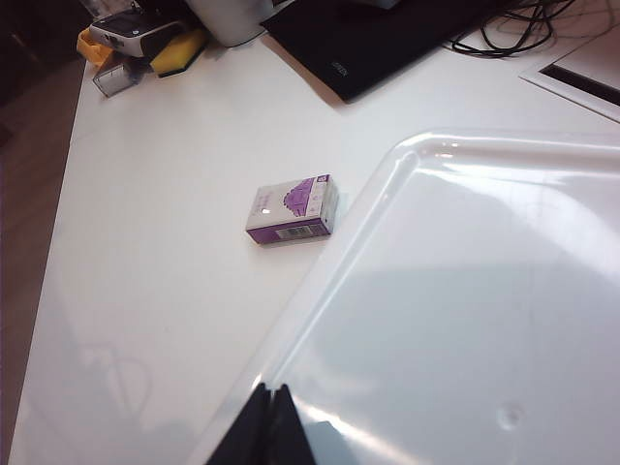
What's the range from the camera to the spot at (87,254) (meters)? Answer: About 0.525 m.
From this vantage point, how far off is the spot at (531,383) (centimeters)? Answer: About 24.1 cm.
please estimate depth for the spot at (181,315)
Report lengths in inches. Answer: About 15.4 in.
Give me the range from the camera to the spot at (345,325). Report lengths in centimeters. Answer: About 31.3 cm.
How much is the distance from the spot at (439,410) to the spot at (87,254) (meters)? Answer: About 0.443 m.
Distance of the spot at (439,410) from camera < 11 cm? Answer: No.
